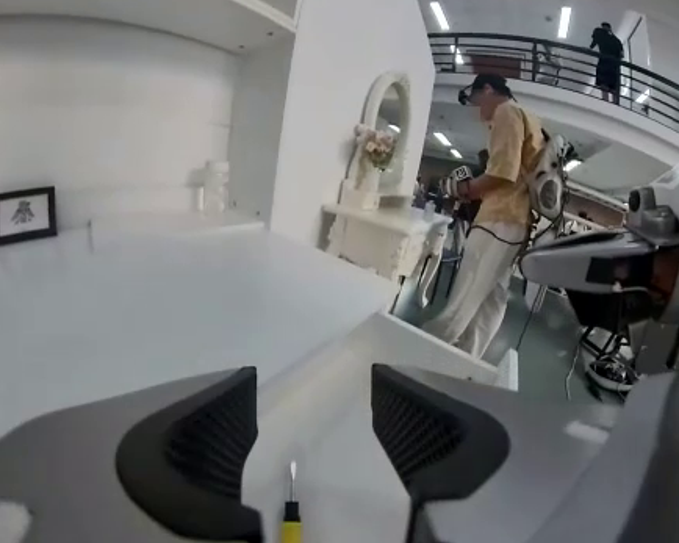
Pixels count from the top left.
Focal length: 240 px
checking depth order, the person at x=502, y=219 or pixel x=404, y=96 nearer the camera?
person at x=502, y=219
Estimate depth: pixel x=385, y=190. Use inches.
54.8
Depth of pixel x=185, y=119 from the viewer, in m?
0.480
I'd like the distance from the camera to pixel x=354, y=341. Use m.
0.457
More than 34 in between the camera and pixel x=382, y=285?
No.
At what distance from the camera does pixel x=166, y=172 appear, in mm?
504
